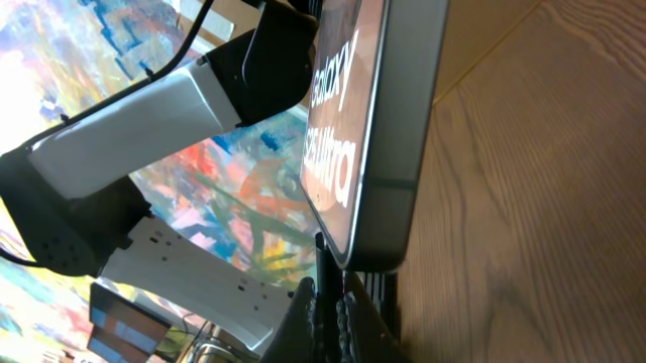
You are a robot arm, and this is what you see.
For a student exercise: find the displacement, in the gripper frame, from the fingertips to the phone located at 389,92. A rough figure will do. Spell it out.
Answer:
one centimetre right; six centimetres up; three centimetres back
